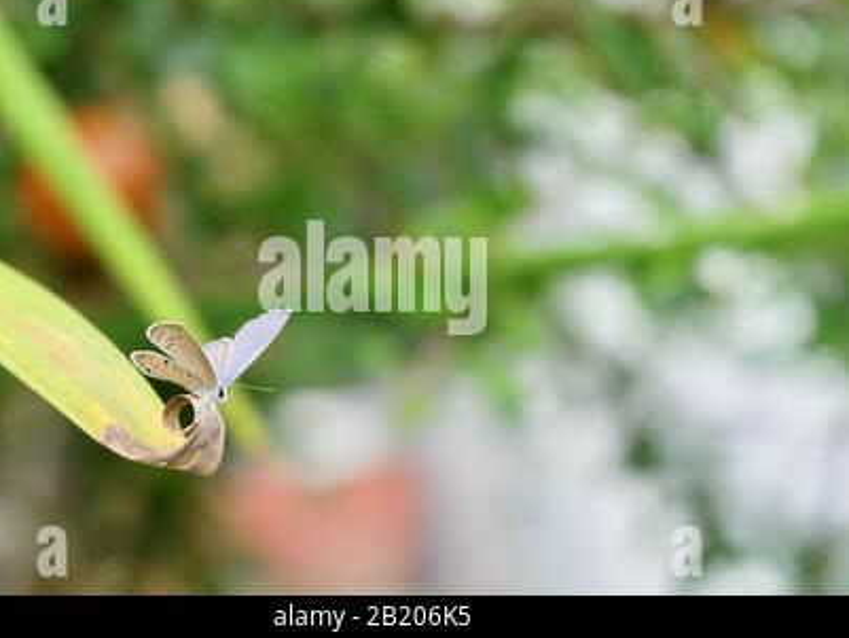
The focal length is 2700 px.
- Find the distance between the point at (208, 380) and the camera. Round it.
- 0.40 m
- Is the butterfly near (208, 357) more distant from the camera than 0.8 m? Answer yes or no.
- No
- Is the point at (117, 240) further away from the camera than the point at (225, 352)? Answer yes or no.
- Yes
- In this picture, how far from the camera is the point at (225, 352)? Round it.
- 0.40 m
